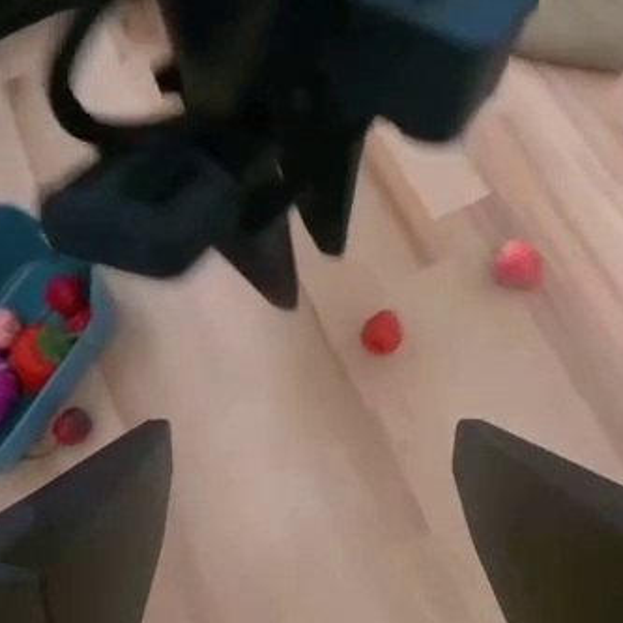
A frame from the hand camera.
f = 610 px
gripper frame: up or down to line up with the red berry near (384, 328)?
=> In the end effector's frame, the vertical direction toward the red berry near (384, 328) is down.
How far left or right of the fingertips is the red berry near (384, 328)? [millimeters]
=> Roughly 58 millimetres to the right for the red berry near (384, 328).
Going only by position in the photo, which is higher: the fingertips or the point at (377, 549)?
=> The fingertips are higher in the photo.
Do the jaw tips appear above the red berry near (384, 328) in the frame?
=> No.
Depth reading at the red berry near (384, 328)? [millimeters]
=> The camera is 354 millimetres from the red berry near (384, 328).
